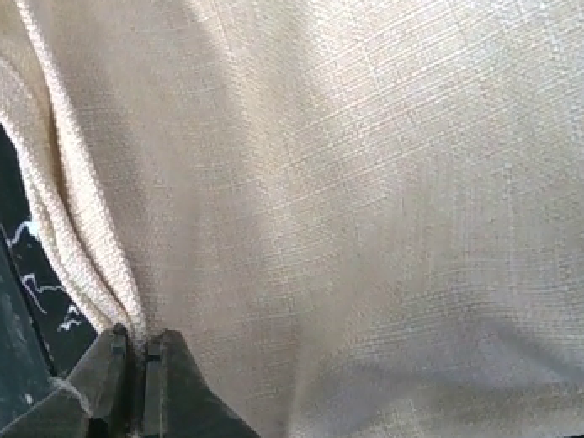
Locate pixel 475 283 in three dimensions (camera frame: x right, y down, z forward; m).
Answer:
(0.035, 0.013, 0.150)

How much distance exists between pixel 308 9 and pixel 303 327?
0.238 ft

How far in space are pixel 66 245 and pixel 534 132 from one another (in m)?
0.09

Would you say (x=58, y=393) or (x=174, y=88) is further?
(x=174, y=88)

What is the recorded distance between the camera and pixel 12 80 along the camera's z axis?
0.471ft

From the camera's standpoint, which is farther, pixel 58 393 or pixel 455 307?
pixel 455 307

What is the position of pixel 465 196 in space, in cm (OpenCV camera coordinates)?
(3.4, -0.4, 15.3)

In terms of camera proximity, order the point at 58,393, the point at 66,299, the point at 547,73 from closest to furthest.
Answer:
1. the point at 58,393
2. the point at 547,73
3. the point at 66,299

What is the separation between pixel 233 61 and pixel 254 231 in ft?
0.13

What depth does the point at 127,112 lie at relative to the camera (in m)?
0.16

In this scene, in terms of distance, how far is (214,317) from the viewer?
16.4cm

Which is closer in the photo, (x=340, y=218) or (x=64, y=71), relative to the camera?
(x=64, y=71)

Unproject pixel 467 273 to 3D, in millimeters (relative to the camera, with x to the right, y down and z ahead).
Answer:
(34, 11, 151)

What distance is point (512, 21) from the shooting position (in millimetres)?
147

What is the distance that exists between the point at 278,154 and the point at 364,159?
0.066ft

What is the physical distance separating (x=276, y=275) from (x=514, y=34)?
6.9cm

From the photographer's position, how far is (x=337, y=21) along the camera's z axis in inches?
6.63

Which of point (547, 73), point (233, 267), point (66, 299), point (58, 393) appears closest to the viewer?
point (58, 393)

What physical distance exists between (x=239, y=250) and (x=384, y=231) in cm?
3.3

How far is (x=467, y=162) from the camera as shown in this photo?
0.15 metres

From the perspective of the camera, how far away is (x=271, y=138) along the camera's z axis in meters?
0.17

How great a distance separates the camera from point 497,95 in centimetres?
14.9

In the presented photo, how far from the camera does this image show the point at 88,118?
14.6cm
